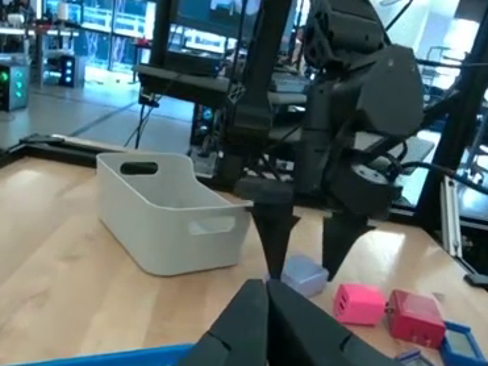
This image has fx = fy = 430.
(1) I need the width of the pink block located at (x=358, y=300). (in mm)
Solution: I'd put it at 49 mm.
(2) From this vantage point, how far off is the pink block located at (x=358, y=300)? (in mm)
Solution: Around 427 mm.
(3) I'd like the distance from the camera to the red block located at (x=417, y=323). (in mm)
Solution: About 418 mm from the camera.
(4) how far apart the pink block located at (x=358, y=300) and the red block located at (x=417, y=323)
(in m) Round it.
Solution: ~0.06 m
